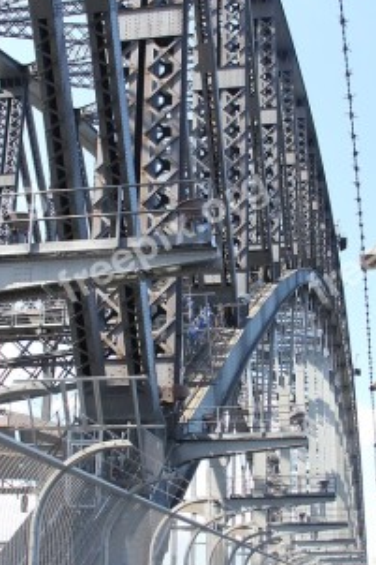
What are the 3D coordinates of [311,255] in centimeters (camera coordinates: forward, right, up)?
(4674, 520, 114)

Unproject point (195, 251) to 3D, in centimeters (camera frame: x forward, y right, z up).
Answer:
(1105, 7, 31)

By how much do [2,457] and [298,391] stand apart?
40267mm

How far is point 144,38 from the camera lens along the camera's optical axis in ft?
60.0

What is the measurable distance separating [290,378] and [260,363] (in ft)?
35.8

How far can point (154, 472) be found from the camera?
16978mm

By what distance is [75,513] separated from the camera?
862 centimetres

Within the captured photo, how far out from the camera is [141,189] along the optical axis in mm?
17774

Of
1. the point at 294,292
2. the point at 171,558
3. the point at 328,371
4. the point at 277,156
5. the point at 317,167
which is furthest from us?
the point at 328,371

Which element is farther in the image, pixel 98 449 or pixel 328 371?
pixel 328 371

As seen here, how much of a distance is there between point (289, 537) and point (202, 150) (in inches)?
498

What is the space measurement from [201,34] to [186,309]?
5.66 metres

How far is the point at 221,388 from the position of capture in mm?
22116

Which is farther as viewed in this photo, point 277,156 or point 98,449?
point 277,156

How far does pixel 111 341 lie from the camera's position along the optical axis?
16146 millimetres

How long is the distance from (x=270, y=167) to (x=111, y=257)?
23152mm

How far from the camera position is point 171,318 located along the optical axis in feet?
59.3

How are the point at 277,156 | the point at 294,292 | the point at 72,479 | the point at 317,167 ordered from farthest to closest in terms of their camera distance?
the point at 317,167 → the point at 294,292 → the point at 277,156 → the point at 72,479

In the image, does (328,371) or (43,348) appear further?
(328,371)

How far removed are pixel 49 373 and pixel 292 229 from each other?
22.1 m

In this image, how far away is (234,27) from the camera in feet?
92.3

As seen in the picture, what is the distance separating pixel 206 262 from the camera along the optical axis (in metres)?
11.1

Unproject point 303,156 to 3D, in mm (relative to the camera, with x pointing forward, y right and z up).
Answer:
(46343, 4837, 5261)
